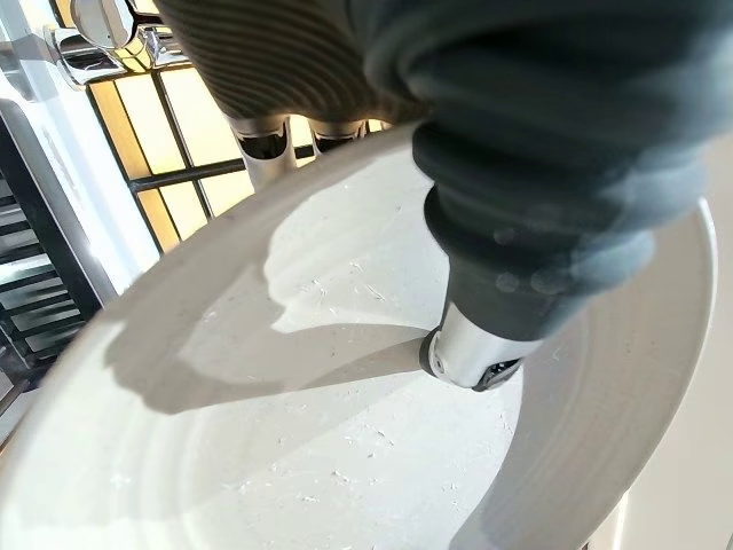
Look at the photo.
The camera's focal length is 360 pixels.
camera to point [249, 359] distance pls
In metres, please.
The camera is 0.109 metres from point [249, 359].
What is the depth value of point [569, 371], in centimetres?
16.8 centimetres.
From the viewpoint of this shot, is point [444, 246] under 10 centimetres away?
Yes
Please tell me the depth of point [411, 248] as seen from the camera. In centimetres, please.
I'd estimate 10.3 centimetres.
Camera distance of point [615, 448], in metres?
The camera is 0.174 metres from point [615, 448].
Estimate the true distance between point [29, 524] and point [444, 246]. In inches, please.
Close to 4.3 inches.
